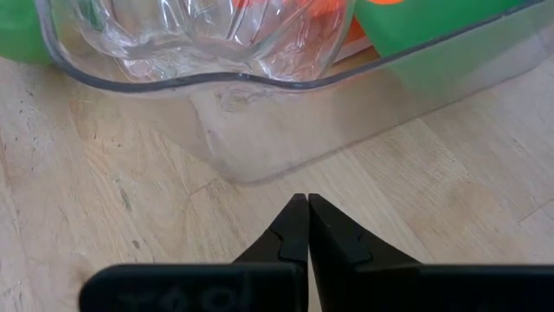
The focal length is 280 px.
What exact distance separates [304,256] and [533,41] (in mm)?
226

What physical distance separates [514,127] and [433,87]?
0.051m

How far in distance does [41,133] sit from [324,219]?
20.4cm

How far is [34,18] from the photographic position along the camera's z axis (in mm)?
157

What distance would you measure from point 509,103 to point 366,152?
0.095 meters

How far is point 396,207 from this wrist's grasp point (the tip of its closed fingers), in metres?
0.069

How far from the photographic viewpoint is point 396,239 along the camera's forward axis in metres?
0.146

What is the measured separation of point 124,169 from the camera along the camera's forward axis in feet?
0.561

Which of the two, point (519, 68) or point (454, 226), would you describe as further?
point (519, 68)

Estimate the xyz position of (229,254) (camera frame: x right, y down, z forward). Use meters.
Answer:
(-0.026, 0.053, 0.149)

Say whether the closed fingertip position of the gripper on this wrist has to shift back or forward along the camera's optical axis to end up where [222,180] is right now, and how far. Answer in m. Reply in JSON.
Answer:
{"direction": "forward", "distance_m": 0.055}

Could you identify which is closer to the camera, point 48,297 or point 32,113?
point 48,297

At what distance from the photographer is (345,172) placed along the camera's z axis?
6.34 inches

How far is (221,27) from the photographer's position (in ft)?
0.607

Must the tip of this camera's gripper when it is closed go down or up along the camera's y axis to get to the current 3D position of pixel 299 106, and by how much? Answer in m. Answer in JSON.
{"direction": "up", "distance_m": 0.050}

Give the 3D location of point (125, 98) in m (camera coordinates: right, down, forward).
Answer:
(-0.105, -0.040, 0.190)

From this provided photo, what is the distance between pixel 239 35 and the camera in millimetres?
184

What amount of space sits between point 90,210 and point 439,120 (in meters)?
0.216

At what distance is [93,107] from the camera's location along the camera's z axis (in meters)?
0.189

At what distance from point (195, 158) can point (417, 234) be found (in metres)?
0.133

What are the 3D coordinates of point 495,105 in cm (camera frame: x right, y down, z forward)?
(13.4, -3.1, 17.0)

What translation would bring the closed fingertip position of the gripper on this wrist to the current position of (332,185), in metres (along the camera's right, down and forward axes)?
(0.021, -0.002, 0.049)

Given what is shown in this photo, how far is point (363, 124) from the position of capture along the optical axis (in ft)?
0.561

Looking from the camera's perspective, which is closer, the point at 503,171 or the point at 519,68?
the point at 503,171

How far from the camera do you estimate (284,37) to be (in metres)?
0.182
